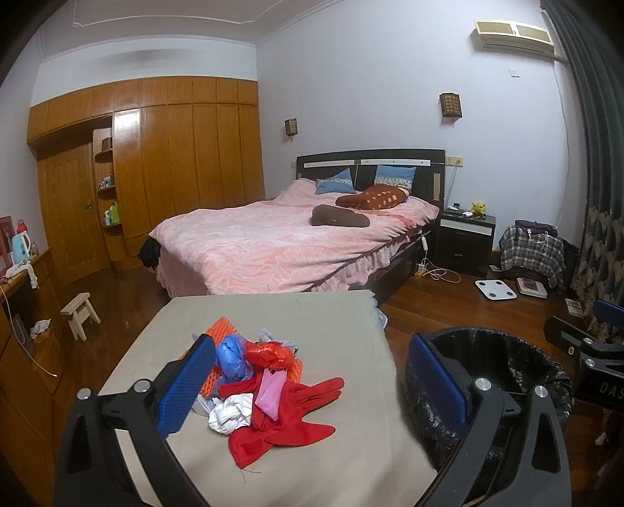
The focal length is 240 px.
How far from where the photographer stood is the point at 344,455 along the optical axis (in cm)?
22.0

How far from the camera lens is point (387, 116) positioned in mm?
2133

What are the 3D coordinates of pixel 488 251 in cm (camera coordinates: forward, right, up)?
(152.2, 139.1, 3.4)

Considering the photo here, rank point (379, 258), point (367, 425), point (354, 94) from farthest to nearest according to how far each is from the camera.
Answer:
point (354, 94) > point (379, 258) > point (367, 425)

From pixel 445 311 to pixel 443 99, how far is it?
1854 mm

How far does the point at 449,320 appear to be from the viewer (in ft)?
3.93

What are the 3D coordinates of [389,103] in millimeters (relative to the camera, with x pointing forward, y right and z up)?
(2056, 805, 1576)

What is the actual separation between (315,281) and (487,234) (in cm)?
148.0

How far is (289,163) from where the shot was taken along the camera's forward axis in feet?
10.77

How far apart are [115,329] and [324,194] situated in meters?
2.26

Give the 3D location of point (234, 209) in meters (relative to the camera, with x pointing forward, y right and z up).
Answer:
(2.051, -0.695, 0.399)

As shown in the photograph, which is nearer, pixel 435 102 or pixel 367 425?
pixel 367 425

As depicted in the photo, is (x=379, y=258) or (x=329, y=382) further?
(x=379, y=258)

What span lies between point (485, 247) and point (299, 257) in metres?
1.53

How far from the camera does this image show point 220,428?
23.7 cm

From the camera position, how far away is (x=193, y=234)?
1.19 metres

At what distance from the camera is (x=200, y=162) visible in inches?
115.32

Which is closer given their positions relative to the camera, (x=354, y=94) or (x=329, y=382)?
(x=329, y=382)

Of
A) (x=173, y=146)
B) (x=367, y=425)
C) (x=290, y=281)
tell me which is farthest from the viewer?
(x=173, y=146)

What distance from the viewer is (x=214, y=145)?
3015 mm

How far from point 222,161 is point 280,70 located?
5.592 ft

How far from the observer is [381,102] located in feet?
6.93

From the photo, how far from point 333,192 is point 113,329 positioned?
2349 mm
